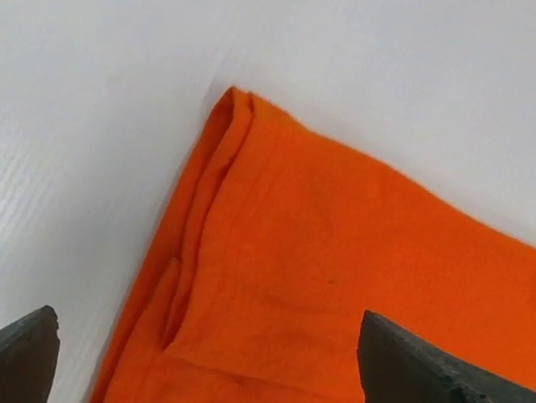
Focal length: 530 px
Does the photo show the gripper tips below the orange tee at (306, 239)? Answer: Yes
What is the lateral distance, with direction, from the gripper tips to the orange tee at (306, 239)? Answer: 4.7 cm to the right
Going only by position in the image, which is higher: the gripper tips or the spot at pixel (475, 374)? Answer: The gripper tips
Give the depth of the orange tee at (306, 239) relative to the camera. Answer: Around 25.2 cm
